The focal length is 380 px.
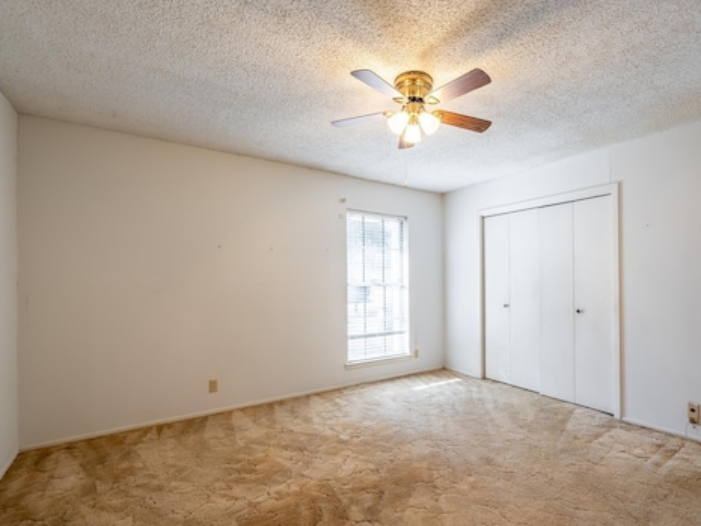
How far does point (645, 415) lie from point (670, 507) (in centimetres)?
131

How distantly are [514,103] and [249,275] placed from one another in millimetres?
2826

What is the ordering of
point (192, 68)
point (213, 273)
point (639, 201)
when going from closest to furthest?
point (192, 68), point (639, 201), point (213, 273)

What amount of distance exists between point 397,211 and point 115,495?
377 cm

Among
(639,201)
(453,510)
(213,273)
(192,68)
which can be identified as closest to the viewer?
(453,510)

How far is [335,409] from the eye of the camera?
3.68 m

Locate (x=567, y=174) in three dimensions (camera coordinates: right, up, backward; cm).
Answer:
(221, 89, -363)

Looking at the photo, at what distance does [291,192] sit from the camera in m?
4.24

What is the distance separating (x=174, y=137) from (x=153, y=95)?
79 cm

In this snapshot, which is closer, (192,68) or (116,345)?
(192,68)

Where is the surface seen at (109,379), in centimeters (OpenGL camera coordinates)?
(-192, -96, -337)

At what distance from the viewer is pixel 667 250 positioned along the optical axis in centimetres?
282

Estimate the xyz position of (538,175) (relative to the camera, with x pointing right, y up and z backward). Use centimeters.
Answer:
(206, 94, -394)

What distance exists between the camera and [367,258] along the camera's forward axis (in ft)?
15.5

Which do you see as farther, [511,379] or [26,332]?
[511,379]

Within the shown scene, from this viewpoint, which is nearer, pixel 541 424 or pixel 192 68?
pixel 192 68

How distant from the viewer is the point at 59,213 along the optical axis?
3312mm

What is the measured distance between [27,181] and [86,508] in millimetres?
2371

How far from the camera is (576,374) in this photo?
3.50 metres

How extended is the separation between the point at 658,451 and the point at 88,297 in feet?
14.9

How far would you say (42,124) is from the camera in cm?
331

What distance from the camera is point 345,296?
4.49m

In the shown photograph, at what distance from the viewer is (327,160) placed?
4.03 meters
